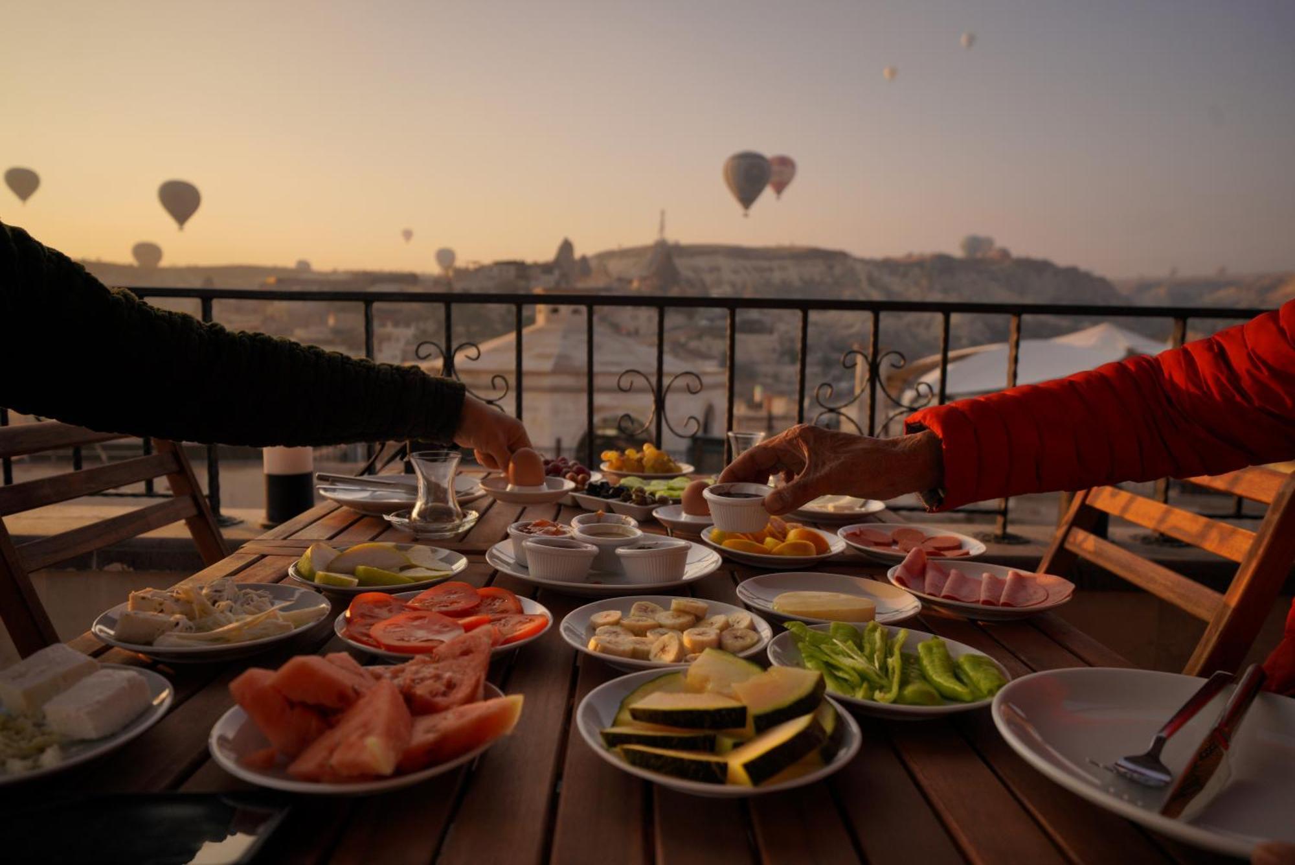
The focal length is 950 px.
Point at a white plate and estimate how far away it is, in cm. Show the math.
Location: (251, 740)
Edges: (207, 748), (497, 740)
Span in pixels = √((497 - 207)² + (748 - 740)²) = 290 px
Real span ≈ 16.0 cm
Depth = focal length × real span / span in pixels = 950 × 16.0 / 290 = 52.4 cm
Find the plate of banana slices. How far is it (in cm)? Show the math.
Location: (662, 631)
Edges: (561, 631), (770, 631)
Span in pixels = 770 - 561 = 209 px
Real span ≈ 16.5 cm
Depth = focal length × real span / span in pixels = 950 × 16.5 / 209 = 75.0 cm
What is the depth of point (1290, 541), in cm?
88.7
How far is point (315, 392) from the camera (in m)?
1.052
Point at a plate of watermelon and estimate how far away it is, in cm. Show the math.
Location: (362, 720)
Edges: (207, 741), (520, 697)
Span in pixels = √((520 - 207)² + (741 - 697)²) = 316 px
Real span ≈ 17.5 cm
Depth = focal length × real span / span in pixels = 950 × 17.5 / 316 = 52.6 cm
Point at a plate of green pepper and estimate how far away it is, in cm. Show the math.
Location: (891, 668)
Edges: (769, 645), (1005, 684)
Span in pixels = √((1005 - 769)² + (684 - 645)²) = 239 px
Real span ≈ 17.2 cm
Depth = focal length × real span / span in pixels = 950 × 17.2 / 239 = 68.4 cm
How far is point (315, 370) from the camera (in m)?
1.051
